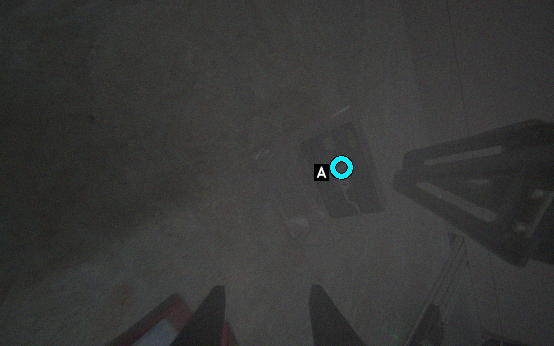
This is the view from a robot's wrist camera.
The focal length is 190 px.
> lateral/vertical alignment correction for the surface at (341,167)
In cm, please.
7.3 cm to the right, 1.7 cm up
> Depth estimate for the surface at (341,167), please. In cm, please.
about 18.6 cm
